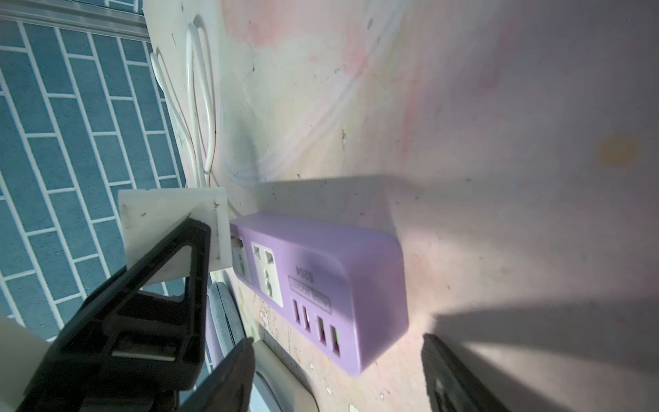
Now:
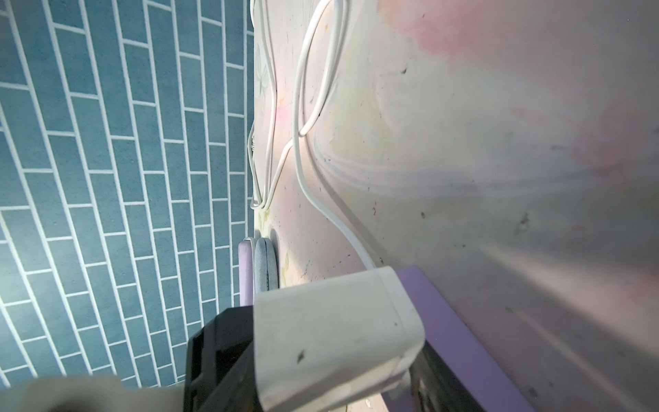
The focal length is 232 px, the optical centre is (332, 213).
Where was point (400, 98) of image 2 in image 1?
[258, 90]
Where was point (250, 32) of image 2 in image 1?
[163, 99]
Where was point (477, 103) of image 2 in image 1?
[294, 66]
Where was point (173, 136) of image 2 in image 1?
[102, 215]
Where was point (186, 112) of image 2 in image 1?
[112, 187]
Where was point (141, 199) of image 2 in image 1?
[76, 293]
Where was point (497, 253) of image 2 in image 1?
[341, 173]
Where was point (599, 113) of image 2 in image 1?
[344, 33]
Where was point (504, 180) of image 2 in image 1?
[324, 113]
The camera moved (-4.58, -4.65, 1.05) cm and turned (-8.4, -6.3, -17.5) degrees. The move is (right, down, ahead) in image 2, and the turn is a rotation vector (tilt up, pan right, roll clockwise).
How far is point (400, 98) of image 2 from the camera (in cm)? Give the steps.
Match in image 1: (258, 90)
Lens distortion: small, but non-square pixels can throw off triangulation
Depth by eye ≈ 13.9 cm
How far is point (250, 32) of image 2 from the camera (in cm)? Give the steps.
Match in image 1: (163, 99)
Lens distortion: small, but non-square pixels can throw off triangulation
Depth by eye ≈ 48.7 cm
